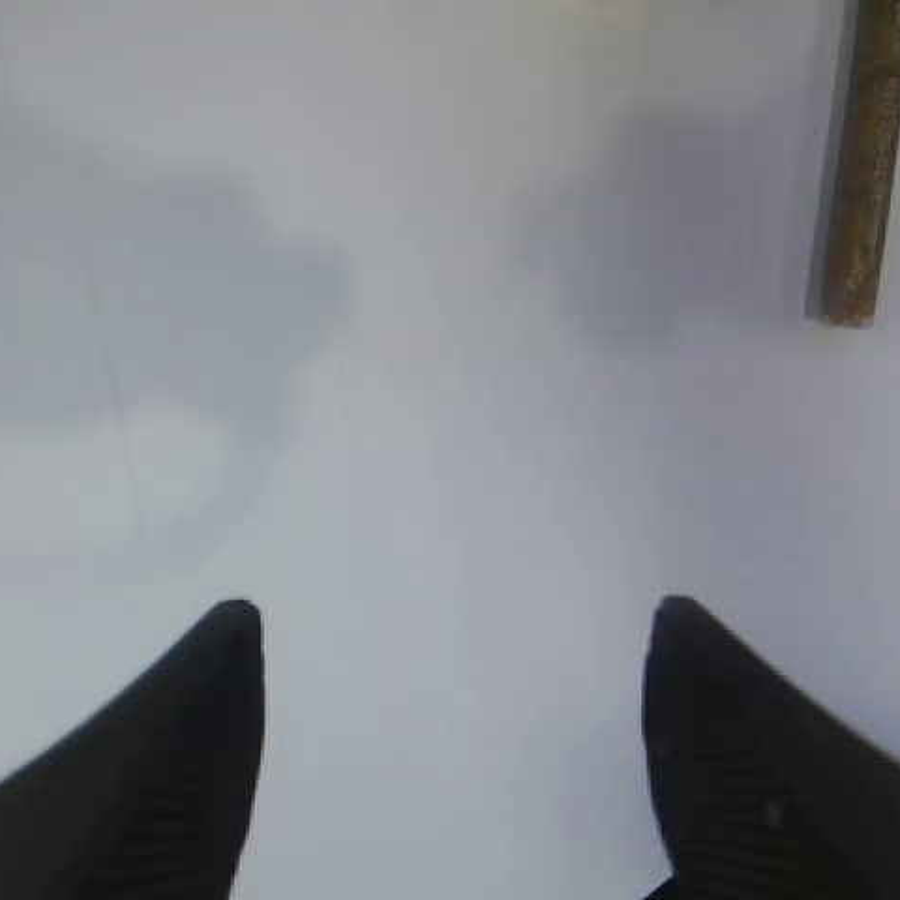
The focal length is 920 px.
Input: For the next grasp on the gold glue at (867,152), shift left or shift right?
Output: right
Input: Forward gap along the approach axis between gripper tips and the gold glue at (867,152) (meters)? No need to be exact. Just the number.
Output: 0.17
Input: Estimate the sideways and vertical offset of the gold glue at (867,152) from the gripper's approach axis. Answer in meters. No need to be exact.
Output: right: 0.12, then up: 0.05
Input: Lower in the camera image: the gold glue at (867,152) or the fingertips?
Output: the fingertips
